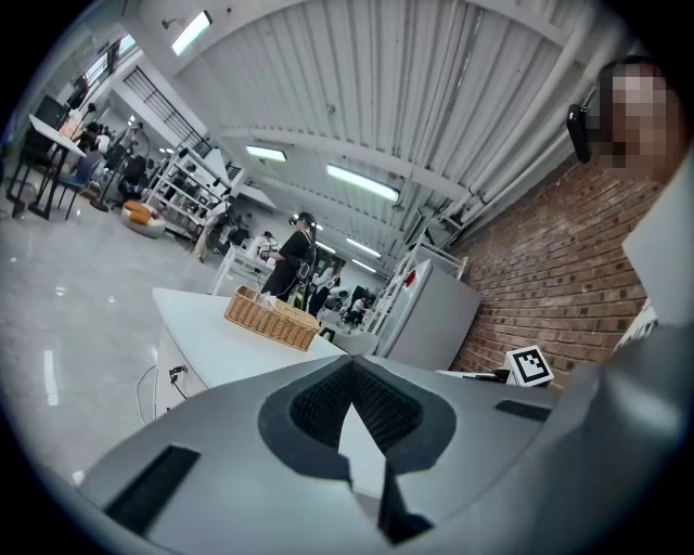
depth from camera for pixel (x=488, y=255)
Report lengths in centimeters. 139 centimeters
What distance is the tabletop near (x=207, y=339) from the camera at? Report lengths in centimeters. 30 centimeters
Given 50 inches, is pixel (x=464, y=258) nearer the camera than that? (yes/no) No
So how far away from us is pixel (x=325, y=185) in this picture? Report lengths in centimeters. 365 centimeters
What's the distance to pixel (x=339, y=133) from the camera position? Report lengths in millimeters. 1993 millimeters
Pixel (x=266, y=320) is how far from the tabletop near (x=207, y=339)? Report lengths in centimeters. 19 centimeters
